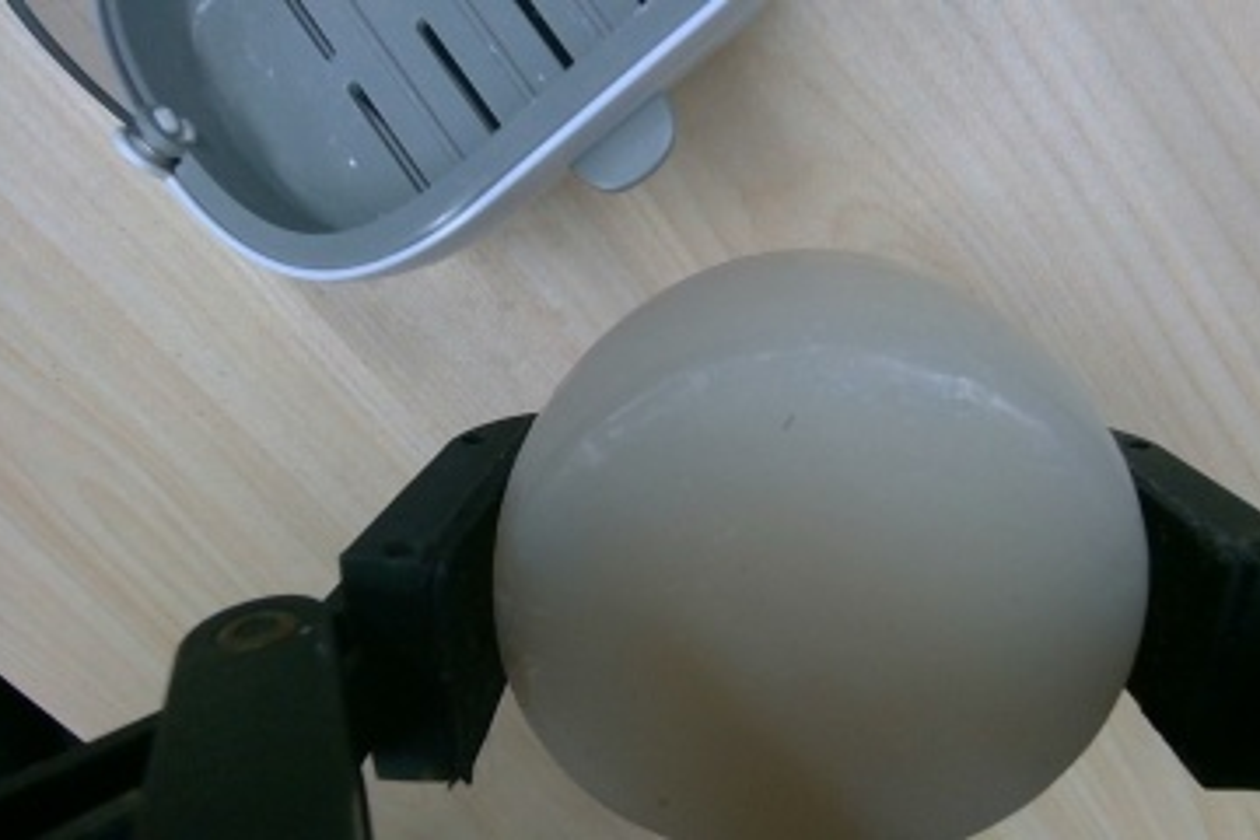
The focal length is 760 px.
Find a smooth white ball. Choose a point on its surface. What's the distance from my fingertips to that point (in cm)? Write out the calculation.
Where the fingertips would meet: pixel (786, 463), depth ≈ 11.2 cm
Smooth white ball: pixel (824, 544), depth ≈ 6.9 cm
Ahead = object depth − fingertip depth = 6.9 − 11.2 = -4.3 cm
Right of the fingertips ≈ 0.0 cm
Down from the fingertips ≈ 0.5 cm
Total distance = √(ahead² + right² + down²) = √((-4.3)² + 0.0² + 0.5²) = 4.3 cm
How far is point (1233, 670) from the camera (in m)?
0.07
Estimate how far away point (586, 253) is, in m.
0.18
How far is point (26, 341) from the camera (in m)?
0.18
